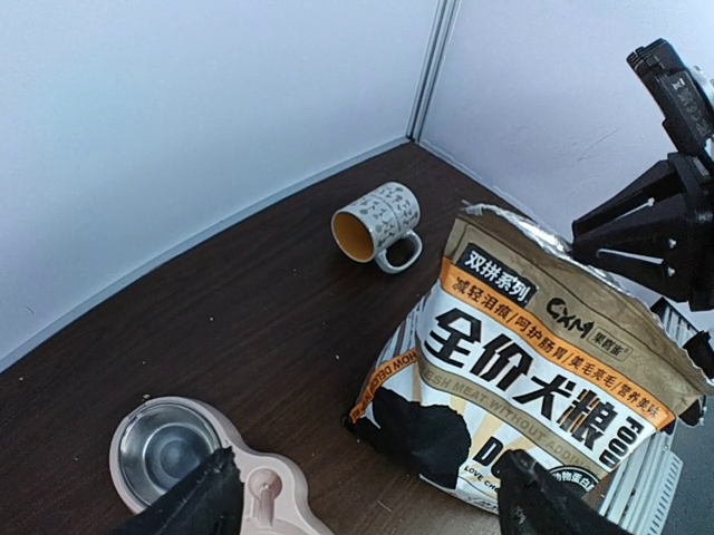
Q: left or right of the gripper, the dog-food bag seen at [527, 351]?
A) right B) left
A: A
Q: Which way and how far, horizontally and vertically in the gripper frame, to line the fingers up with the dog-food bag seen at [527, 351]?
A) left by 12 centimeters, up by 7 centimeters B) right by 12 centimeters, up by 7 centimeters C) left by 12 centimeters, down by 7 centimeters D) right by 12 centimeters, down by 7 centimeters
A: D
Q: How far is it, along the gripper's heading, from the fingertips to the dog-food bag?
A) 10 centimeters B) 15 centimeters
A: B
